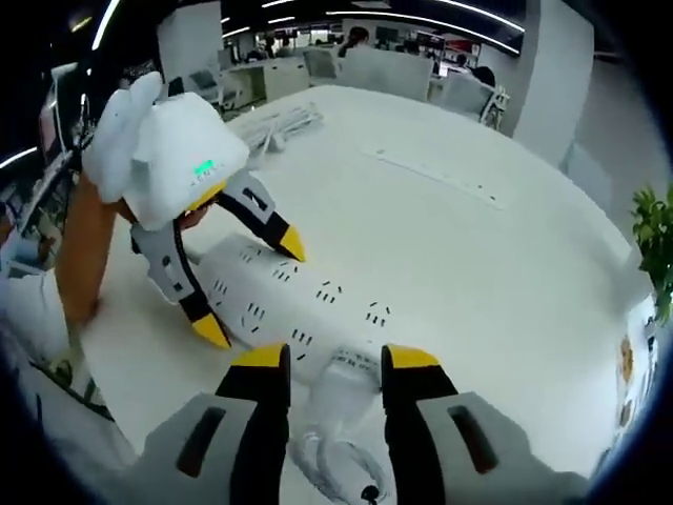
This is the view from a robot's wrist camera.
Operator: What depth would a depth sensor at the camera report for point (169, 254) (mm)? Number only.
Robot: 123
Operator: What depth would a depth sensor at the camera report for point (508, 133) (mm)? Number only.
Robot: 1656
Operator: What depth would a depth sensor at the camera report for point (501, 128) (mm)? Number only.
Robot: 1679
